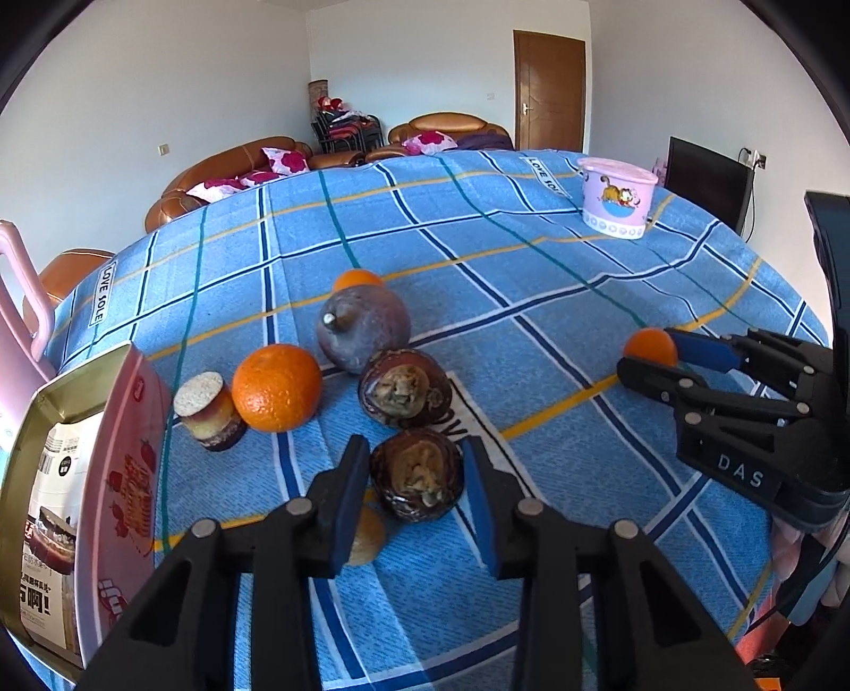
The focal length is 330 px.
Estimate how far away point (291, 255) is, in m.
0.276
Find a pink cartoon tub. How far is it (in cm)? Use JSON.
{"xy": [618, 190], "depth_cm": 26.9}
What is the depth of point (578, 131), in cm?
289.0
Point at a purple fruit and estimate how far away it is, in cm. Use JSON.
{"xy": [361, 320], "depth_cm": 14.9}
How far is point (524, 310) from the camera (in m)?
0.206
